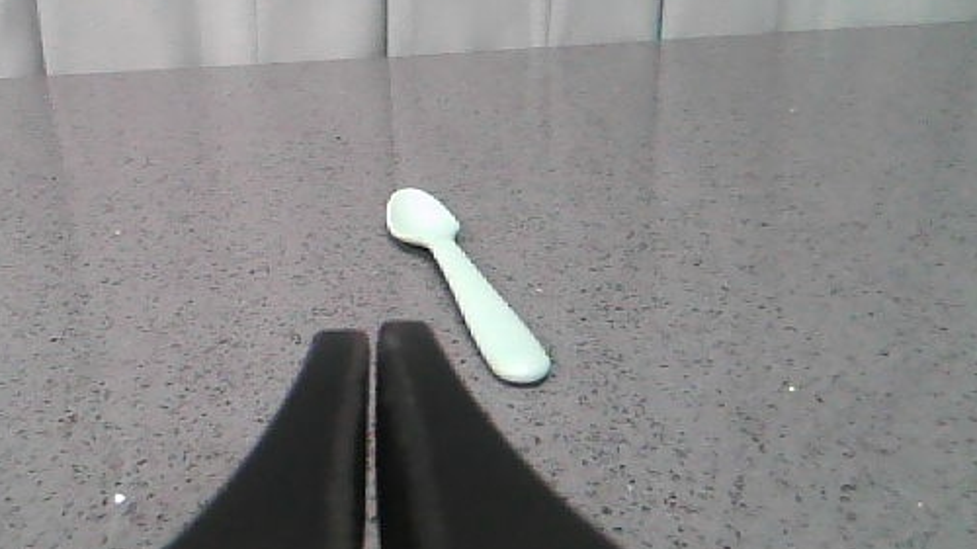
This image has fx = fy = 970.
Distance, please: fingertips to the small pale spoon near (419, 221). A rough figure will do.
34 cm.
